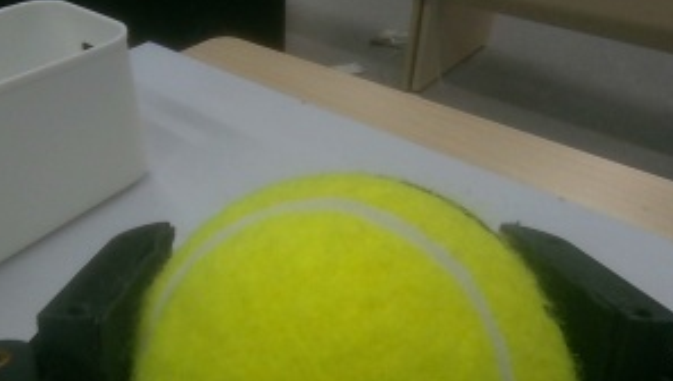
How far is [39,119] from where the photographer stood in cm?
23.4

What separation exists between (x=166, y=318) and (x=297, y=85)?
42.8 centimetres

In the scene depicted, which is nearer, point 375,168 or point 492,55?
point 375,168

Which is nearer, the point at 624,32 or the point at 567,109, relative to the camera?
the point at 624,32

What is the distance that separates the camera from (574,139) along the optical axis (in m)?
1.666

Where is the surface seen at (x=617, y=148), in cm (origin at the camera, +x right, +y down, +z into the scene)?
(87.8, -12.8, 164.6)

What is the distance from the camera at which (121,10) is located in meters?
1.144

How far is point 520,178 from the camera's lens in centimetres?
36.7

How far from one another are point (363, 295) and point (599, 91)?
2139 mm

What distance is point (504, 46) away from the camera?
2194 mm

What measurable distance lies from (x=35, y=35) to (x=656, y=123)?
1951 millimetres

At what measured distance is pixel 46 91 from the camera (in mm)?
231

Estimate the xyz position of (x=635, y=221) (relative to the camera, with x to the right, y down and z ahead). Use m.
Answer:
(0.192, 0.021, 0.336)

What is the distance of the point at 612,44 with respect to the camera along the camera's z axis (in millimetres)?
2275

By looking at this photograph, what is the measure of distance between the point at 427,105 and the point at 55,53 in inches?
11.74

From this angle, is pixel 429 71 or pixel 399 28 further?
pixel 399 28

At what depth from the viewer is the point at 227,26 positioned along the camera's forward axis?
4.304ft
